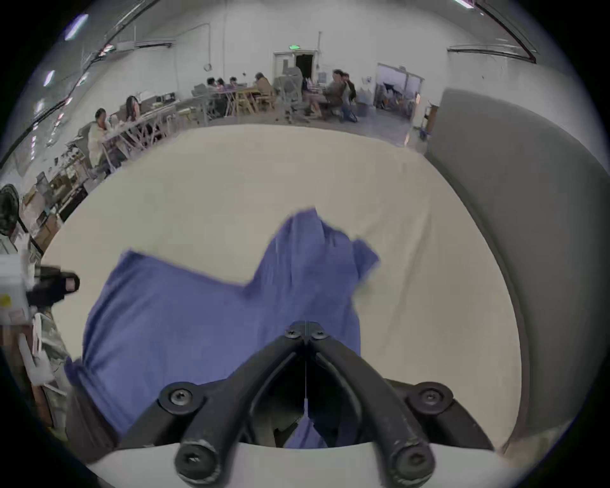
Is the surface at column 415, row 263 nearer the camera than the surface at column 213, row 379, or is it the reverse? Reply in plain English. The surface at column 213, row 379.
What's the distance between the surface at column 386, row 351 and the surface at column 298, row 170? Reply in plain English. About 55.7 centimeters.
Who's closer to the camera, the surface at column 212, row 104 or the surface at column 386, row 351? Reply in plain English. The surface at column 386, row 351 sits closer.
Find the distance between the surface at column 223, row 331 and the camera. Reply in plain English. Depth: 22.5 centimeters.
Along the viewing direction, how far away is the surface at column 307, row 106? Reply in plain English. Its depth is about 294.3 centimeters.
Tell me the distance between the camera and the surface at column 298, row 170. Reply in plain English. Its depth is about 57.2 centimeters.
